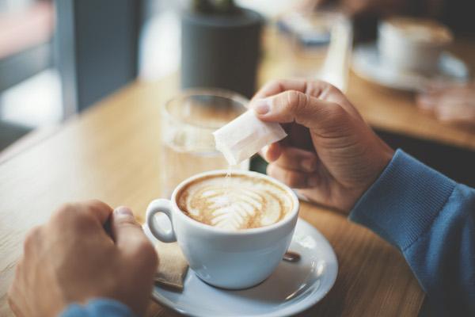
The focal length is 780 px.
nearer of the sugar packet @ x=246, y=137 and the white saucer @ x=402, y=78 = sugar packet
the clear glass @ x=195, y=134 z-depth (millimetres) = 680
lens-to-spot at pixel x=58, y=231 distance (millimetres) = 511
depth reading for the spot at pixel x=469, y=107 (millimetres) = 869
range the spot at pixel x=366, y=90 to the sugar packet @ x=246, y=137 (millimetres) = 393
